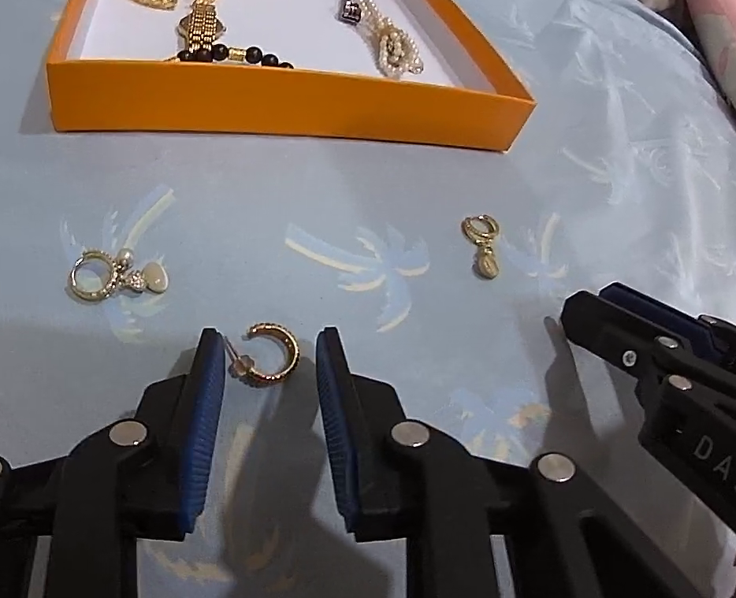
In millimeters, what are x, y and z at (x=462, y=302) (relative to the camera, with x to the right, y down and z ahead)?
(34, 2, 170)

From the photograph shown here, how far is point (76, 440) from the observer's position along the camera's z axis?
0.10 m

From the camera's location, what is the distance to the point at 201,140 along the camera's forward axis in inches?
6.60

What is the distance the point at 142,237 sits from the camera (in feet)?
0.46

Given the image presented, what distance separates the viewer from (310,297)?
0.15m

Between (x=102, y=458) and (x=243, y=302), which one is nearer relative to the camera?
(x=102, y=458)

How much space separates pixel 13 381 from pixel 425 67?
9.85 inches

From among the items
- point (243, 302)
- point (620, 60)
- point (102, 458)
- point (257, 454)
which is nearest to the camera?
point (102, 458)

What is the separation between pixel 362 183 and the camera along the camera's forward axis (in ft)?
0.60

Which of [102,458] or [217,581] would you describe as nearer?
[102,458]

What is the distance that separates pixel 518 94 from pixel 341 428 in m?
0.19

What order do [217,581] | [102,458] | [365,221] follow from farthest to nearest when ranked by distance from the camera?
[365,221] → [217,581] → [102,458]

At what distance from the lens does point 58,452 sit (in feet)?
0.33

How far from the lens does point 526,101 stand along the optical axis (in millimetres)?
203

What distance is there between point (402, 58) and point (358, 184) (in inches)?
3.91

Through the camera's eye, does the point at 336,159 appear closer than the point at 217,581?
No

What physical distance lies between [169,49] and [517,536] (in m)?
0.23

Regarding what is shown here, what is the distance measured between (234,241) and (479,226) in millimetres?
99

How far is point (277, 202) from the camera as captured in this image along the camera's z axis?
165mm

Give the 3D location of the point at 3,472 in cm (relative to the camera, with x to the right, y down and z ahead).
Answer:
(-5.7, 3.2, 6.0)

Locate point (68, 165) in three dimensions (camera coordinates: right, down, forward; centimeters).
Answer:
(-10.4, -4.5, 14.1)

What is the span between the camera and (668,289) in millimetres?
221

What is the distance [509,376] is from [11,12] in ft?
0.96
